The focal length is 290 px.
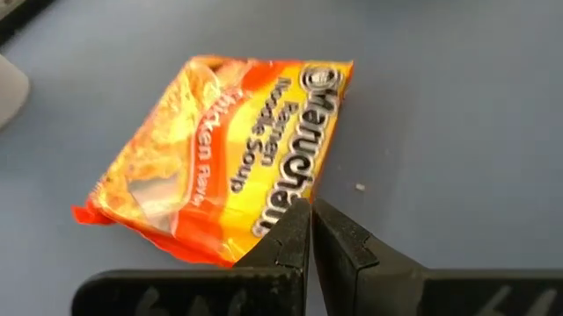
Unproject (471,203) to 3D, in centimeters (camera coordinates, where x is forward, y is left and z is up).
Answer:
(13.6, -9.0, -2.0)

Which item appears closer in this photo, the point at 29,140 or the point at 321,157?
the point at 321,157

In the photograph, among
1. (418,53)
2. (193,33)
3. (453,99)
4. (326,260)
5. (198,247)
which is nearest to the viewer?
(326,260)

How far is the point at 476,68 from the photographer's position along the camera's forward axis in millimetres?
181

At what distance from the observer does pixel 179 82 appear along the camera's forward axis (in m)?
0.171

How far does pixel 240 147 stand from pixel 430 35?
16.8 centimetres

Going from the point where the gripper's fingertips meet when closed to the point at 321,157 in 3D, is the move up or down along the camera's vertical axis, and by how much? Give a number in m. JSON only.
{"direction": "up", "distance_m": 0.020}

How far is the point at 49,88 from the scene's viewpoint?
25.1 centimetres

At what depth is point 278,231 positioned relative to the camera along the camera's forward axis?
0.253ft

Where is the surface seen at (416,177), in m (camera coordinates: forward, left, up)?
(0.148, -0.069, -0.009)

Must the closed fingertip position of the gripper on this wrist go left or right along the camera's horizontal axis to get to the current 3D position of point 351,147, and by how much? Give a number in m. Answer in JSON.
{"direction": "right", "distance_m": 0.029}

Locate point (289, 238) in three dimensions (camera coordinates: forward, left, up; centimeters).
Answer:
(7.3, -0.1, -2.0)

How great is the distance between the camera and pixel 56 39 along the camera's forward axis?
0.299m

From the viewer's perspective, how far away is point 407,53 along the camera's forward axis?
199 millimetres

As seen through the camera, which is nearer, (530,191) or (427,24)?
(530,191)

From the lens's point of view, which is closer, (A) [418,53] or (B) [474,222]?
(B) [474,222]

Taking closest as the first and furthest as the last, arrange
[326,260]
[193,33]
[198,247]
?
[326,260] → [198,247] → [193,33]

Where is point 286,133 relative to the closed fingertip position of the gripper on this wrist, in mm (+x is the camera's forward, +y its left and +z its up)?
(24, 9, 32)

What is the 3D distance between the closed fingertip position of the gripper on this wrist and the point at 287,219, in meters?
0.026

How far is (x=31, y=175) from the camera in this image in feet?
0.643

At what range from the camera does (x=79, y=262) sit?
153mm

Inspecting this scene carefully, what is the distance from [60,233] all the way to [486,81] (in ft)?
0.894

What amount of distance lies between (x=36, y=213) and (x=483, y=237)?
9.83 inches

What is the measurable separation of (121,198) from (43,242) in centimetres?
7.5

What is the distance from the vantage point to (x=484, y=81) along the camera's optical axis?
6.87 inches

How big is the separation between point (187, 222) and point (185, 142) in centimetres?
4.2

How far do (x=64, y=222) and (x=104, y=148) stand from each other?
0.054 meters
